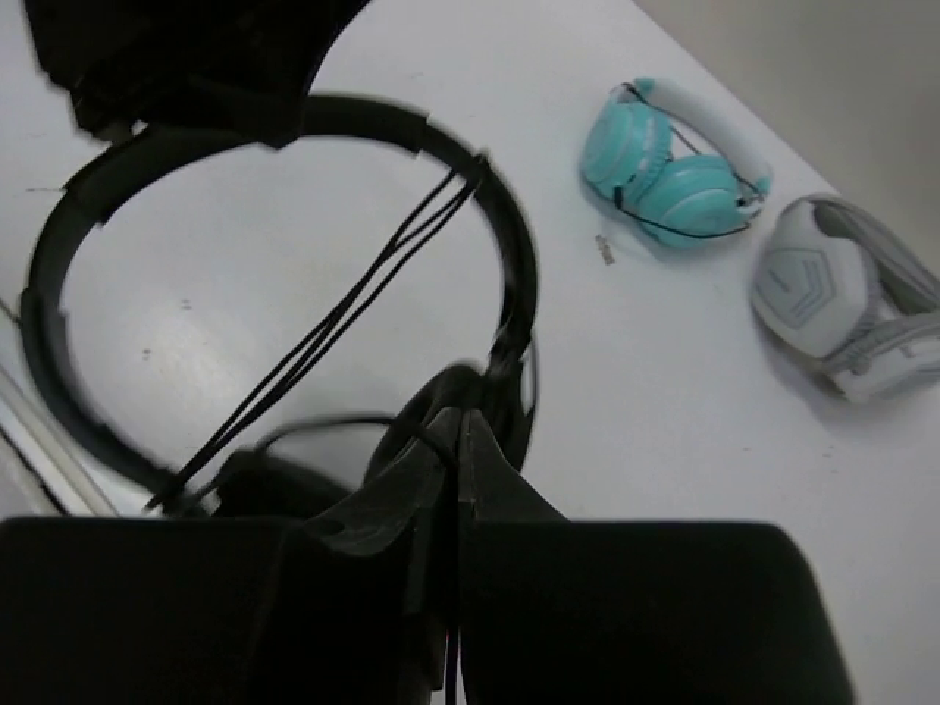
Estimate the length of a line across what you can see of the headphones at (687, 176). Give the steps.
Real size ~ 16.6 cm
Edge pixels: (603, 109), (747, 225)
Size in pixels = sqrt((747 - 603)**2 + (225 - 109)**2) = 185 px
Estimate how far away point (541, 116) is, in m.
0.555
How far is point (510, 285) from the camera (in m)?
0.222
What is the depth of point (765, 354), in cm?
51.3
